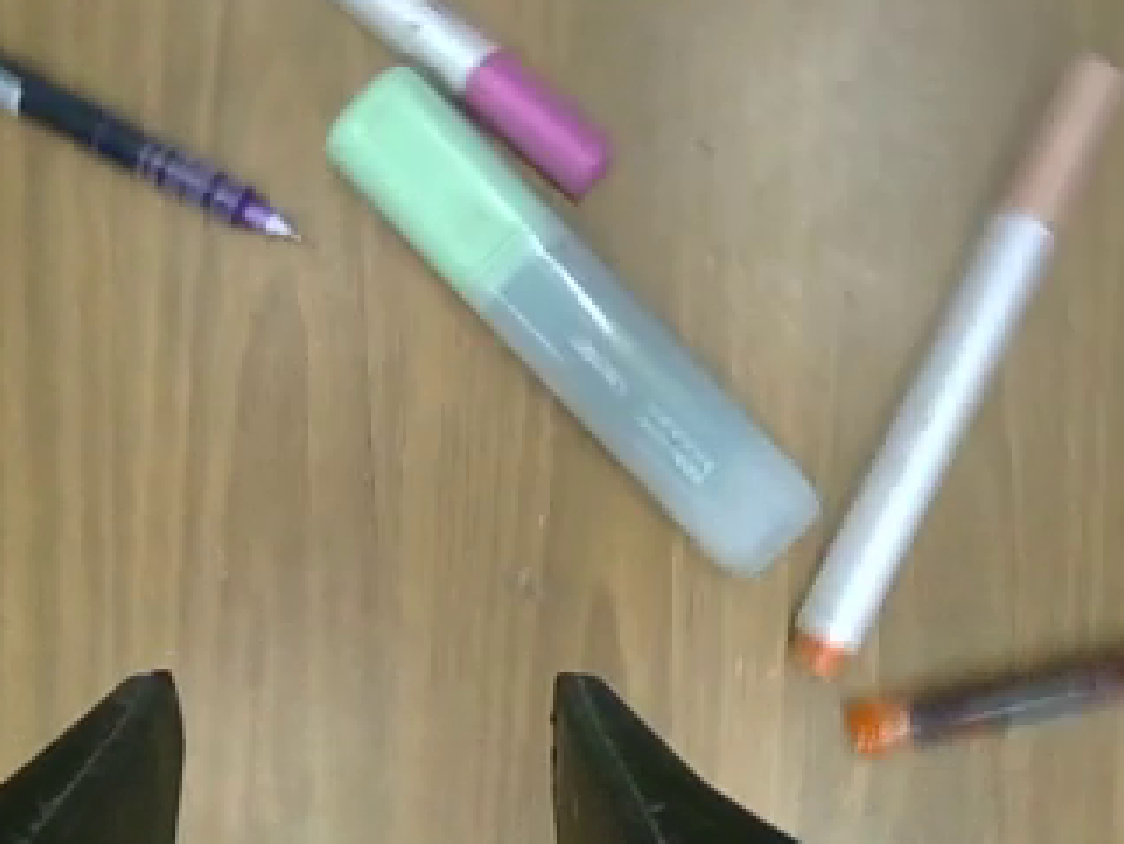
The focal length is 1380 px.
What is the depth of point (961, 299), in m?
0.257
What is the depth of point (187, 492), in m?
0.291
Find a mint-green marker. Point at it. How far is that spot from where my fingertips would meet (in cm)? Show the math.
Where the fingertips would meet: at (362, 704), depth ≈ 14.9 cm
Mint-green marker: at (404, 148), depth ≈ 25.9 cm
Ahead = object depth - fingertip depth = 25.9 - 14.9 = 11.0 cm
Right of the fingertips ≈ 0.3 cm
Down from the fingertips ≈ -9.0 cm
Total distance = sqrt(ahead^2 + right^2 + down^2) = sqrt(11.0^2 + 0.3^2 + (-9.0)^2) = 14.2 cm
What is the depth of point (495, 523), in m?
0.281
